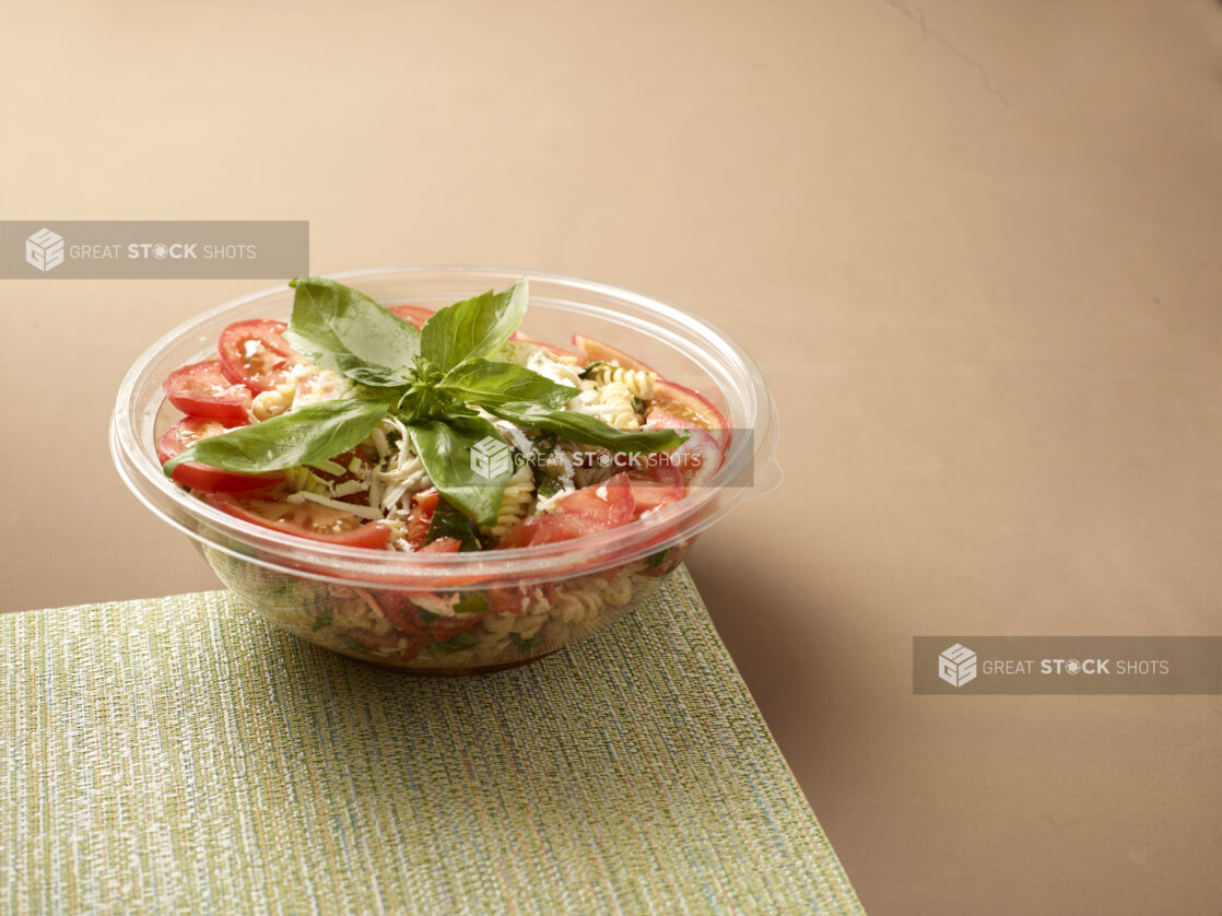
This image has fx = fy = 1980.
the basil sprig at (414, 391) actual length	14.8 centimetres
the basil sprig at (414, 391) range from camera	57.2 centimetres
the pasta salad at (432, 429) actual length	16.1 centimetres
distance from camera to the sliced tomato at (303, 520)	55.2 centimetres
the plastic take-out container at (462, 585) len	17.7 centimetres
